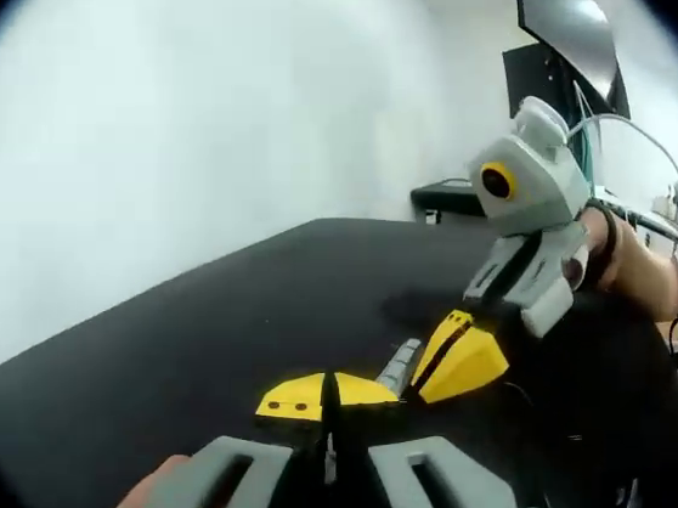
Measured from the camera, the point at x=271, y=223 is 553 mm away.
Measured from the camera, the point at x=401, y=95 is 1046 mm away.
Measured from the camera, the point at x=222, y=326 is 236 mm away.
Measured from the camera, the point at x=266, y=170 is 519 mm away.
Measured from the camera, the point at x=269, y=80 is 472 mm away.
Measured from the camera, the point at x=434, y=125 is 1507 mm away.
